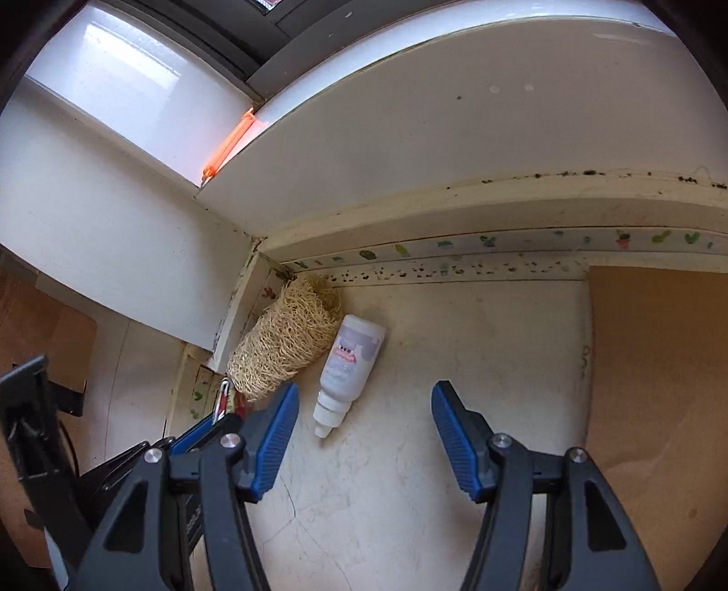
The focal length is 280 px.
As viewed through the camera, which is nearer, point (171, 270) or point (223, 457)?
point (223, 457)

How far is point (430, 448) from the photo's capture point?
0.12m

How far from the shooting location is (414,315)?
0.15 meters

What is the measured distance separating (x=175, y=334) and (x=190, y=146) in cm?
14.3

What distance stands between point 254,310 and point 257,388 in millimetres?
79

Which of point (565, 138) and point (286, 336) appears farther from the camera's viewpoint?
point (286, 336)

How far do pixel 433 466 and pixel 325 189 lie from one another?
0.506 ft

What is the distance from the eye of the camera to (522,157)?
89 mm

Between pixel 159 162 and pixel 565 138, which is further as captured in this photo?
pixel 159 162

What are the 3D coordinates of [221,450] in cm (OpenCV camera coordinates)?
(-4.4, 4.2, 7.0)

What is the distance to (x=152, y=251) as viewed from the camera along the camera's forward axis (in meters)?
0.15

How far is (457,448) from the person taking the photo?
0.08m

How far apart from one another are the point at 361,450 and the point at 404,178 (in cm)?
14.3

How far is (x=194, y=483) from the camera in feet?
0.20

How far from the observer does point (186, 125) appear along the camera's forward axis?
14.5 cm

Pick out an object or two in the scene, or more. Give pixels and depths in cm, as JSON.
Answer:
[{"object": "small dropper bottle", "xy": [348, 364], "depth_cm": 14.4}]

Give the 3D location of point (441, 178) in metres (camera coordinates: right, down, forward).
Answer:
(0.036, -0.062, 0.116)

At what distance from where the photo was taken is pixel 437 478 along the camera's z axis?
4.37 inches
